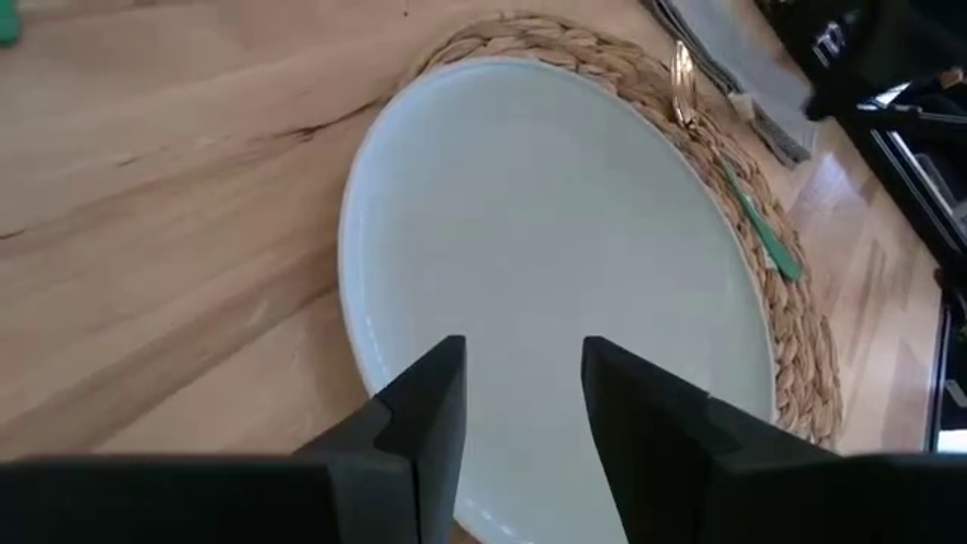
(1) To approach the green handle seen at (783, 259) from its side facing toward the gripper, should you come in from the right or left, in the camera's view?
[1] right
[2] left
Solution: [2] left
(2) To shove the green handle seen at (783, 259) toward the middle of the image, which side of it do you press on, left or right?
[1] right
[2] left
Solution: [1] right
